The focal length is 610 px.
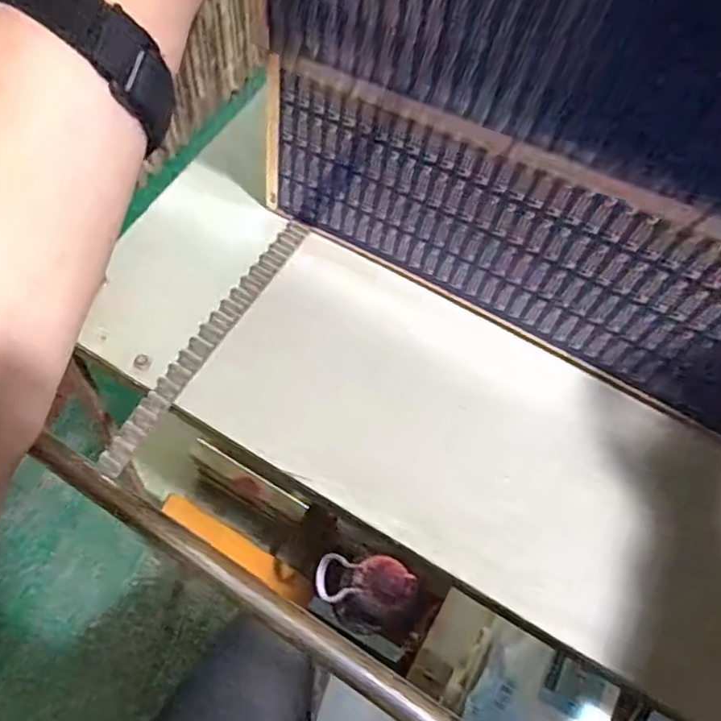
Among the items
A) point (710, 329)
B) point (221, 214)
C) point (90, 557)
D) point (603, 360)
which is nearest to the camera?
point (710, 329)

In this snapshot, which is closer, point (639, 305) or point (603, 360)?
point (639, 305)

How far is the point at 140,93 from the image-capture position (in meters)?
0.228

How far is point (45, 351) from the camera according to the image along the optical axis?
0.663 ft

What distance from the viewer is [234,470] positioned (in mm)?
818

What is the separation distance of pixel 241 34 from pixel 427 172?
142mm

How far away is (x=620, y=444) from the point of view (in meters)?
0.480

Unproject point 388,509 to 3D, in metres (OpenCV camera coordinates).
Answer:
(0.016, 0.105, 0.429)

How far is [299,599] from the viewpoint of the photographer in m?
0.841

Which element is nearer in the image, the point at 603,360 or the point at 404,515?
the point at 404,515

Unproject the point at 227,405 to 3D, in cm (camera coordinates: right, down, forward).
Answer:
(-10.0, 3.4, 43.8)

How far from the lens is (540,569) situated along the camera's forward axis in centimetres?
42.9

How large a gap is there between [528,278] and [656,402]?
0.136 metres

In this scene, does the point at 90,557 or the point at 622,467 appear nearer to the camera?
the point at 622,467

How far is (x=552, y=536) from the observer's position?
0.448 metres

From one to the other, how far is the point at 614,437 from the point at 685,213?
17.5 cm

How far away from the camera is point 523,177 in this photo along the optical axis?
39.4 cm

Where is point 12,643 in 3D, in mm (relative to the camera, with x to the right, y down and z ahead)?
(-650, 528, 1006)

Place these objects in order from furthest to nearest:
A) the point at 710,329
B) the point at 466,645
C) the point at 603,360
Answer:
the point at 466,645, the point at 603,360, the point at 710,329

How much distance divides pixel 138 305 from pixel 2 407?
306 millimetres

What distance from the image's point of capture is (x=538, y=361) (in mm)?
499

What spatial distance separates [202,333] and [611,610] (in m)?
0.339

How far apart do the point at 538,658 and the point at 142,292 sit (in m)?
0.444
